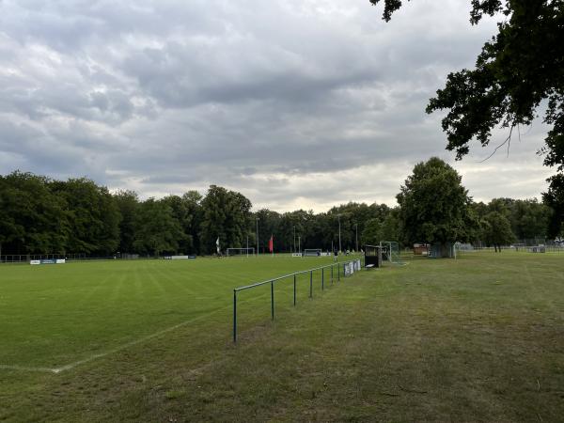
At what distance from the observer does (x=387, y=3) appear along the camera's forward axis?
7.18 metres

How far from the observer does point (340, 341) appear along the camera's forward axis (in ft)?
29.8

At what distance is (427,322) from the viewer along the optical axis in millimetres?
11070

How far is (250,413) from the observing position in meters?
5.28

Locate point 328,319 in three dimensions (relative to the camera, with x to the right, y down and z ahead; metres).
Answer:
(1.22, 2.81, 11.73)

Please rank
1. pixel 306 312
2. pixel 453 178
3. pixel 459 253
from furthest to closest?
pixel 459 253
pixel 453 178
pixel 306 312

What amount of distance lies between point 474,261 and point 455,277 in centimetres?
2051

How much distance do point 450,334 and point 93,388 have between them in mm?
7162

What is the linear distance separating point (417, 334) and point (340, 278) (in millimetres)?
14968

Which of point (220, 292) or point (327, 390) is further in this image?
point (220, 292)

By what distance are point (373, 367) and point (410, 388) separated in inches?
44.2

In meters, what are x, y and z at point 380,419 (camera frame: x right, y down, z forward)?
(1.10, 2.33, 5.03)

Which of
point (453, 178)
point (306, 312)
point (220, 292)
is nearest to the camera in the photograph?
point (306, 312)

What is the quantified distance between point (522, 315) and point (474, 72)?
7.01m

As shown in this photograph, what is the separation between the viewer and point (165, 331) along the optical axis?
10.6 m

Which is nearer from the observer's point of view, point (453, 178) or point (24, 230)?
point (453, 178)

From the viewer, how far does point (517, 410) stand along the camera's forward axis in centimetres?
532

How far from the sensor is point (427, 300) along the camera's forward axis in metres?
15.4

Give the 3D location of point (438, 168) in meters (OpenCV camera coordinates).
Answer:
(20.68, -5.65, 59.25)

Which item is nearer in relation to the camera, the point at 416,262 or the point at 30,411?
the point at 30,411

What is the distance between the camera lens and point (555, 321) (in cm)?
1126

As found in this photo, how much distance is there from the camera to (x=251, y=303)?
49.5 feet

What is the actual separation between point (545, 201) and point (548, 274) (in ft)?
66.2
